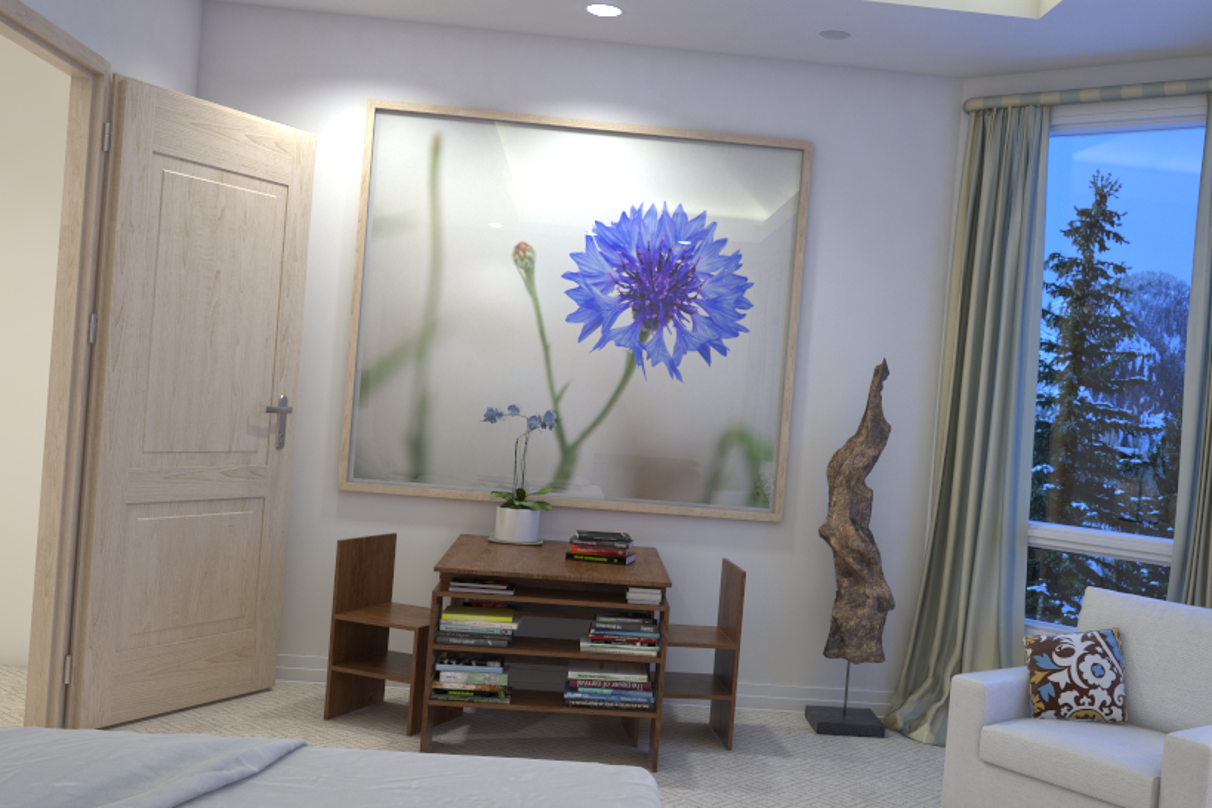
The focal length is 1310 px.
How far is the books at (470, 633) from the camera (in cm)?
415.8
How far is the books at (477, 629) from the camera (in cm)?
416.5
